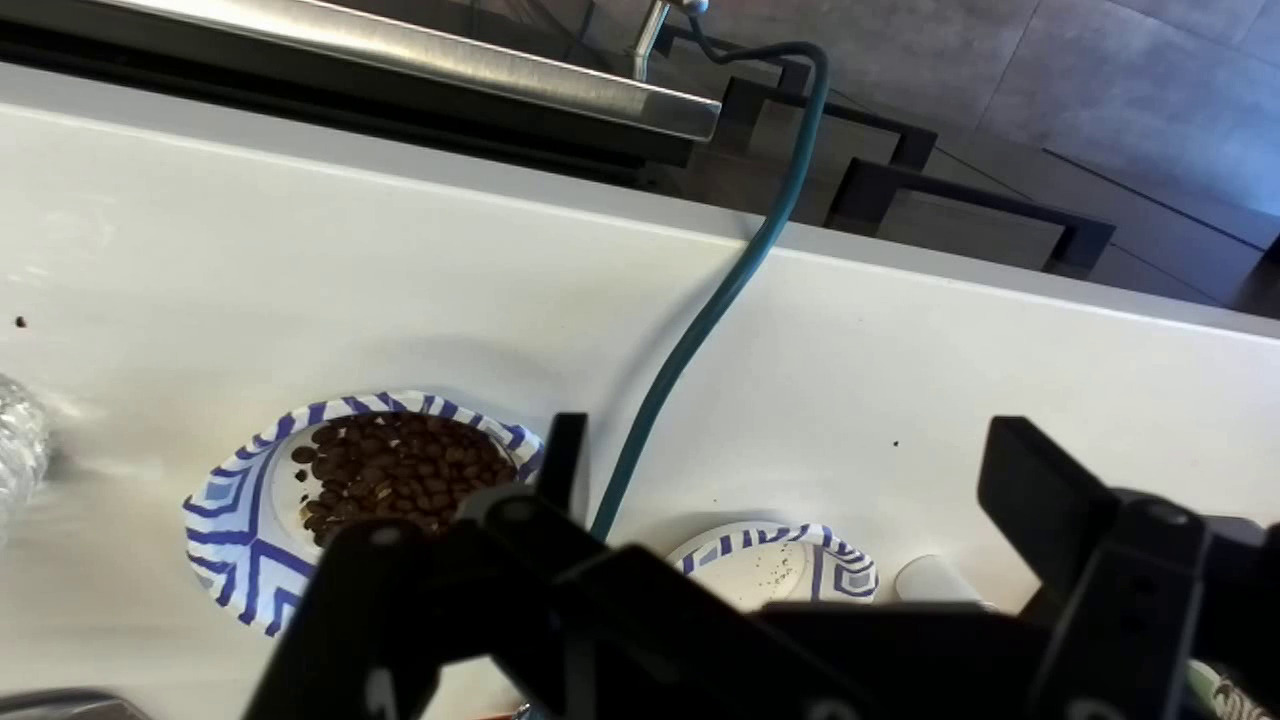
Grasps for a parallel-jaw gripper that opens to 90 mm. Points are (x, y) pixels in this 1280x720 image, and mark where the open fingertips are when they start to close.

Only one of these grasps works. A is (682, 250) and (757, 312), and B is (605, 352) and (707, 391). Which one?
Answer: B

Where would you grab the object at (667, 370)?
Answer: [[627, 364], [685, 384]]

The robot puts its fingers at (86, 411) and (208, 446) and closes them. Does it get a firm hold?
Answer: No

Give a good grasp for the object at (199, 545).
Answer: [[182, 440], [292, 471]]

